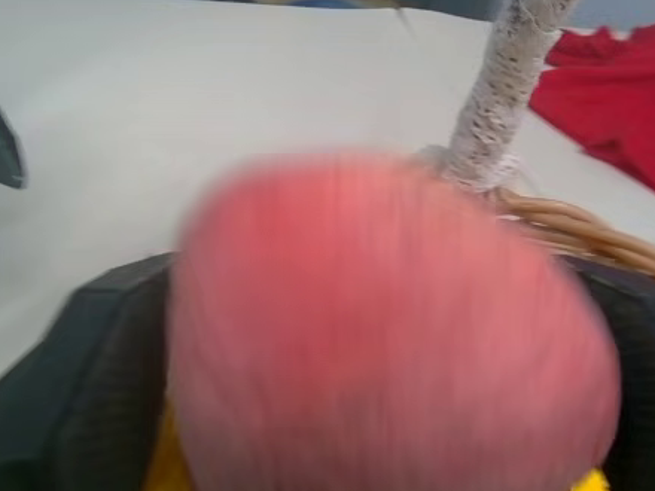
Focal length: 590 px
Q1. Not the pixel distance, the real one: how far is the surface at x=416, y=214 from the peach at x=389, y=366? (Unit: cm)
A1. Approximately 2 centimeters.

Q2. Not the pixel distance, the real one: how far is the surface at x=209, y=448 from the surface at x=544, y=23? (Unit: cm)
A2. Approximately 13 centimeters.

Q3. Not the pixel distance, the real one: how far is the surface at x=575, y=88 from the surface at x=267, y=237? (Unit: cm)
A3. Approximately 55 centimeters.

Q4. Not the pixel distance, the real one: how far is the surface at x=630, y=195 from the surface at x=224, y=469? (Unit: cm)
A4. Approximately 44 centimeters.

